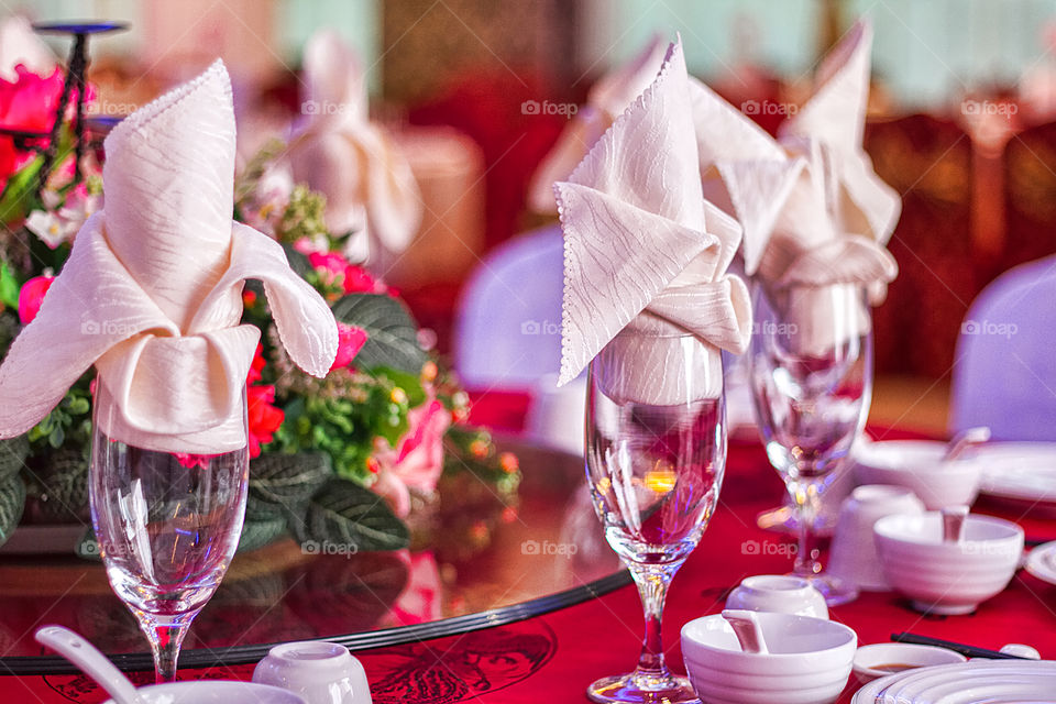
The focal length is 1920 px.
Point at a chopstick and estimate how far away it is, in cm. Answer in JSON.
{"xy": [954, 647], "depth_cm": 126.5}
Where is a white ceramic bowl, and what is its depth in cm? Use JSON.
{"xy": [947, 560], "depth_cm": 136.8}
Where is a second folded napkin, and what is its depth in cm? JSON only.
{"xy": [647, 251], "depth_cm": 116.7}
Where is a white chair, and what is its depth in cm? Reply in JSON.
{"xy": [520, 333], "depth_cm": 276.5}
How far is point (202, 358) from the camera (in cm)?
109.1
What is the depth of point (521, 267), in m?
2.762
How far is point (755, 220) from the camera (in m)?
1.378
